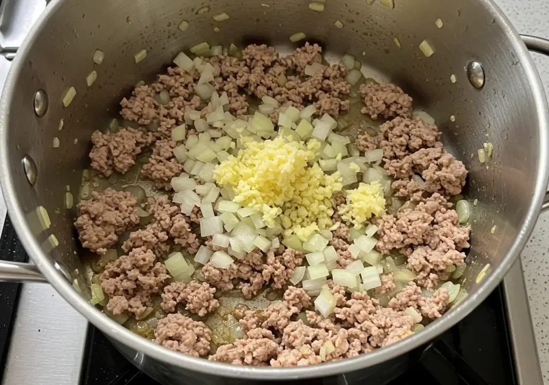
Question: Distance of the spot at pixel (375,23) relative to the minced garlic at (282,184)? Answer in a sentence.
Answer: As the crow flies, the minced garlic at (282,184) to the spot at pixel (375,23) is 12 cm.

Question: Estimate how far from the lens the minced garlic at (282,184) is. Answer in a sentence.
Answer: The z-distance from the camera to the minced garlic at (282,184) is 40 cm.

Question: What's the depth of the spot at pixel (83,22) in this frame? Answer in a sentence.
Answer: The z-distance from the camera to the spot at pixel (83,22) is 39 cm.

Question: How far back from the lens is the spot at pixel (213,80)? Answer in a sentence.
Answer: Along the camera's viewing axis, the spot at pixel (213,80) is 46 cm out.

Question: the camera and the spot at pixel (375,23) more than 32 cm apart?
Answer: Yep

